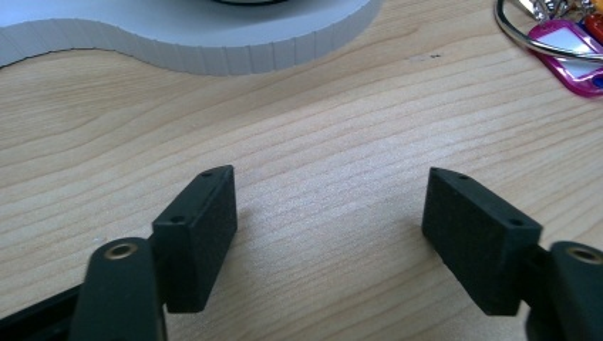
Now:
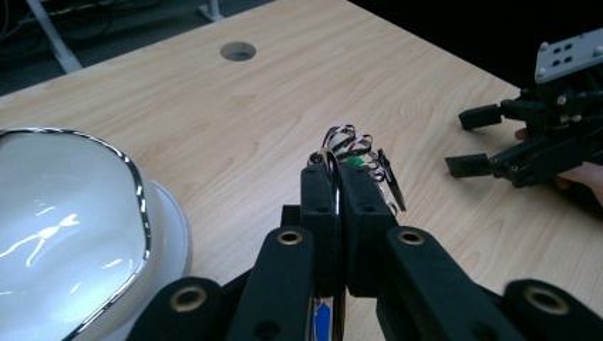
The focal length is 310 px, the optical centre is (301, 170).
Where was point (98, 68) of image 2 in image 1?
out of view
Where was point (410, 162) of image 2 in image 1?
out of view
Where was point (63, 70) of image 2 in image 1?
out of view
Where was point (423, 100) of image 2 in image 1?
out of view
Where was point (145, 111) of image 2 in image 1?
out of view
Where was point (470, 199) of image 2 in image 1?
out of view
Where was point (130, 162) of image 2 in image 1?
out of view
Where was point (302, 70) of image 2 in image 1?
out of view
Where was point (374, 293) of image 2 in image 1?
on the gripper
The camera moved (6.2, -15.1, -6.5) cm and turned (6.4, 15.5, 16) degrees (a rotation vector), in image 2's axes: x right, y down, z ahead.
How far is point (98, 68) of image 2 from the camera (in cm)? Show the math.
In image 1: out of view, so can't triangulate
Estimated depth ≈ 38.3 cm
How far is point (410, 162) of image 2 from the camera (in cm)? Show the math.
In image 1: out of view, so can't triangulate
Estimated depth ≈ 33.1 cm
